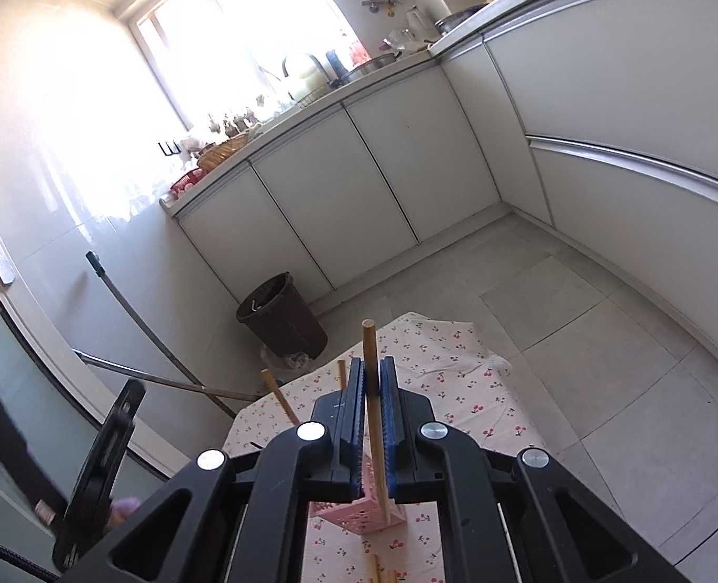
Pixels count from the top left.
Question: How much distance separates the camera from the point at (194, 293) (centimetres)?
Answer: 111.4 cm

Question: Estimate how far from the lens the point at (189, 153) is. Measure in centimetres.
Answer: 149.3 cm

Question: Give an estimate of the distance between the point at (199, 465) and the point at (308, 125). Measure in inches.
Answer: 46.8 in

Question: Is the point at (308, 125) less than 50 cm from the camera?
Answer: No

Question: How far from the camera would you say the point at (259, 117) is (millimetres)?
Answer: 1522 mm

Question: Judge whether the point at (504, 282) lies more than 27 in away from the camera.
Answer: Yes

